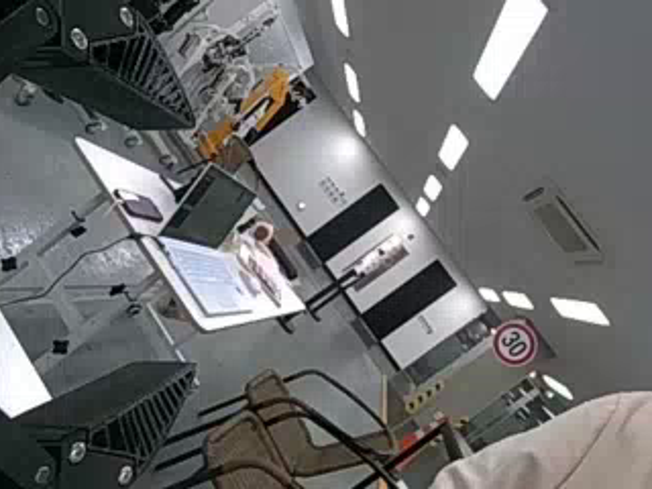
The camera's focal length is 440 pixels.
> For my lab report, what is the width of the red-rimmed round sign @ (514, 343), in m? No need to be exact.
Somewhere near 0.47 m.
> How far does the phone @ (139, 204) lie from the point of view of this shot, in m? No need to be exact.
Looks like 1.14 m.
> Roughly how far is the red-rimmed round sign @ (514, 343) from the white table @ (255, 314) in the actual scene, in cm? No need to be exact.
Around 382 cm, point to point.
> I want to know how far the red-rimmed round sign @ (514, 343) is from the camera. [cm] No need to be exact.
458 cm from the camera.
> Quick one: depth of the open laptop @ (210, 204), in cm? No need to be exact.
Maybe 123 cm.
